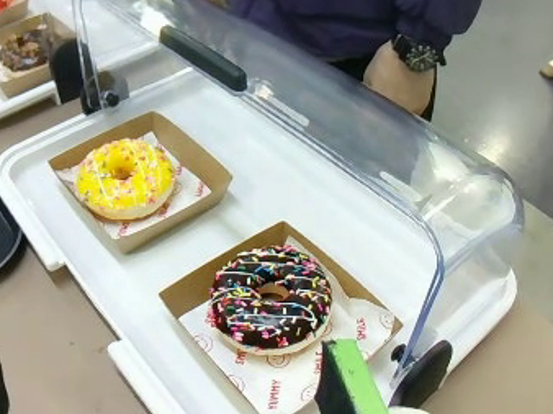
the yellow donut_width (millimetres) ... 94
